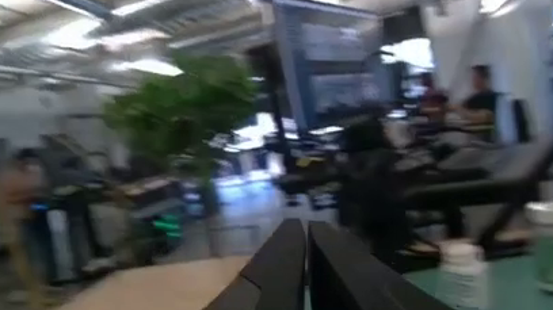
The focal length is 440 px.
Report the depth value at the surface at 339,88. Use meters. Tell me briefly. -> Somewhere near 1.42 m.
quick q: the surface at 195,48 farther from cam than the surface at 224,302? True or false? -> true
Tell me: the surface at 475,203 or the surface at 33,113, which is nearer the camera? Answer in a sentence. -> The surface at 475,203 is closest.
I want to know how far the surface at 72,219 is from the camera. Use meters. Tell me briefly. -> About 3.89 m.
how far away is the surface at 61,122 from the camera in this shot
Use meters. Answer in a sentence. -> The camera is 4.82 m from the surface at 61,122.
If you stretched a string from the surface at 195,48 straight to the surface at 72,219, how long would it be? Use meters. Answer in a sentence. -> The distance is about 2.15 m.
